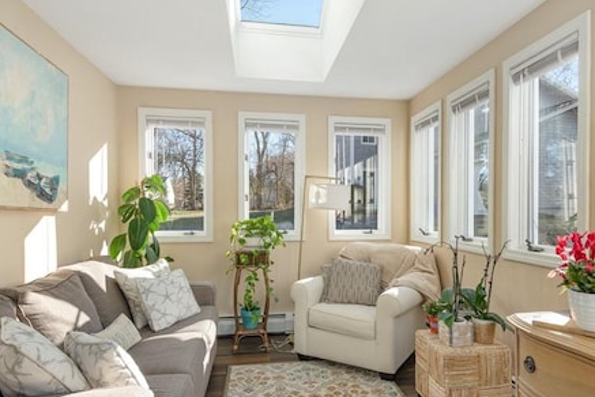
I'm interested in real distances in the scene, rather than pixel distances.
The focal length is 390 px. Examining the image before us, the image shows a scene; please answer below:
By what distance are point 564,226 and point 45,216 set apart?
3316 millimetres

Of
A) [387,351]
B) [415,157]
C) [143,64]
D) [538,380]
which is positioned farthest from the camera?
[415,157]

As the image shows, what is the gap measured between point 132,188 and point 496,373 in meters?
3.40

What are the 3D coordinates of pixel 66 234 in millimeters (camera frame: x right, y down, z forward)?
(-1721, 281, 3027)

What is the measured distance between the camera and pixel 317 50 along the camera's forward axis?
3784mm

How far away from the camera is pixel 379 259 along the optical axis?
3689 mm

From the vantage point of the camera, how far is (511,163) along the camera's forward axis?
2.59 m

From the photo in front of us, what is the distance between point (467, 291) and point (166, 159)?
3.18 m

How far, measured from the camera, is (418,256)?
352cm

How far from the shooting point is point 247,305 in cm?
379

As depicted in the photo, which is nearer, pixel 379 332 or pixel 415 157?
pixel 379 332

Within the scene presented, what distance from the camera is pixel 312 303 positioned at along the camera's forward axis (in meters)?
3.33

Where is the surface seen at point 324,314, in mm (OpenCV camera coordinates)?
(233, 966, 3139)

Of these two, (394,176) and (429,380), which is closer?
(429,380)

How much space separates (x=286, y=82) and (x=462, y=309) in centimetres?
260

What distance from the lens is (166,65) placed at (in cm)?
351

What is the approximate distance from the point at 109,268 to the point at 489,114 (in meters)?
3.01

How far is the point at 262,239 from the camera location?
3.74m

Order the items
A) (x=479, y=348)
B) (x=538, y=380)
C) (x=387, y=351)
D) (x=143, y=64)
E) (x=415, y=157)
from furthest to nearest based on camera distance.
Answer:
(x=415, y=157) > (x=143, y=64) > (x=387, y=351) > (x=479, y=348) > (x=538, y=380)

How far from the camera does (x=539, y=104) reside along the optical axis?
2.43 m

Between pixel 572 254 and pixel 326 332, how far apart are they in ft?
6.83

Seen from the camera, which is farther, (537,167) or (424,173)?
(424,173)

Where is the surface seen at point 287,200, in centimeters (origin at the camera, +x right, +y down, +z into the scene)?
(-9, 3, 428)
